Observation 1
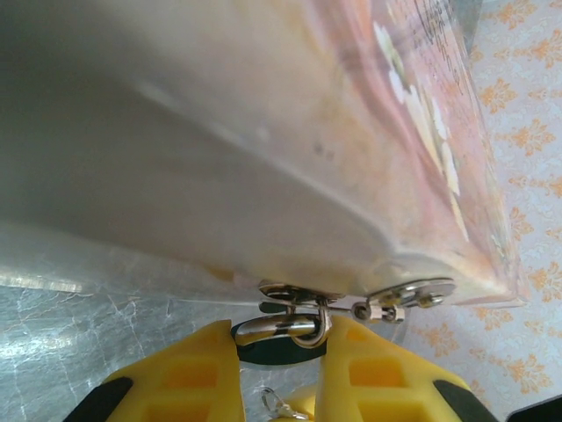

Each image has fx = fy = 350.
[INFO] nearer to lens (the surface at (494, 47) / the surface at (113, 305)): The surface at (113, 305)
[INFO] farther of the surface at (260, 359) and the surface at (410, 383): The surface at (260, 359)
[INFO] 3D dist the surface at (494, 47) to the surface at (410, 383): 710 mm
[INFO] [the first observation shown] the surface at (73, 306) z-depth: 157 mm
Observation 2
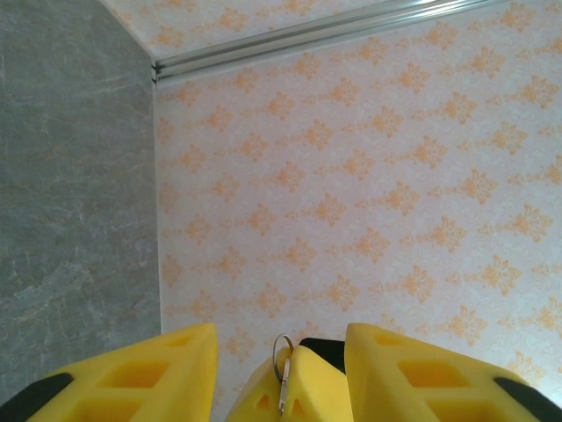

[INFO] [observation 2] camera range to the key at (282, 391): 113 mm
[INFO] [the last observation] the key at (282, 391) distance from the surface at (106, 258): 391 mm
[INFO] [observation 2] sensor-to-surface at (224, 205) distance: 647 mm
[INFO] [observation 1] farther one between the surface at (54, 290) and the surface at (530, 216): The surface at (530, 216)
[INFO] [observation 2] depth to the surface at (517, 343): 512 mm
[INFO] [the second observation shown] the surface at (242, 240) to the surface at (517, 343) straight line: 461 mm
